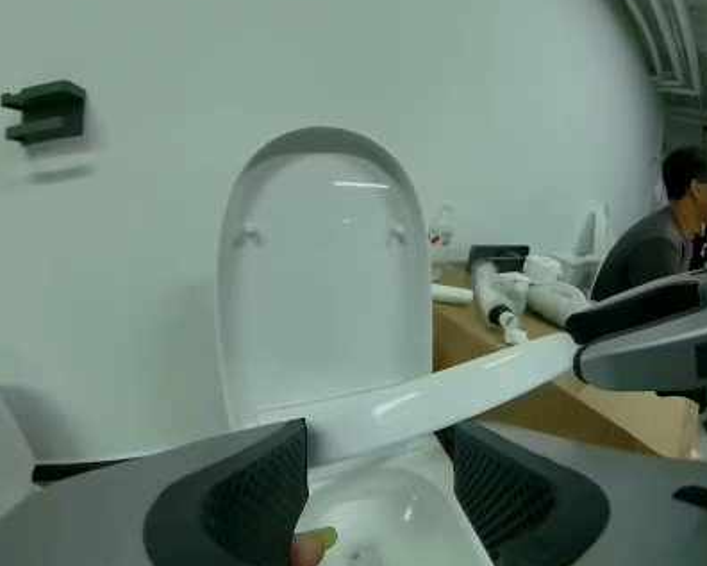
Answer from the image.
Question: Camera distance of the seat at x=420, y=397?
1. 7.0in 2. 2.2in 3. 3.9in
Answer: 3. 3.9in

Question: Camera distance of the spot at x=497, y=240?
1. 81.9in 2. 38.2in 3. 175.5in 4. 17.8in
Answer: 2. 38.2in

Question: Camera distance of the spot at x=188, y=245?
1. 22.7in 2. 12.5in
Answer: 1. 22.7in

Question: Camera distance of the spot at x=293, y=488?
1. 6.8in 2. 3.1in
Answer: 2. 3.1in

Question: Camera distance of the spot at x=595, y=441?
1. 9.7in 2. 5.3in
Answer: 1. 9.7in

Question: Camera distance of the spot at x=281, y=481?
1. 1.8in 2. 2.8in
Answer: 2. 2.8in

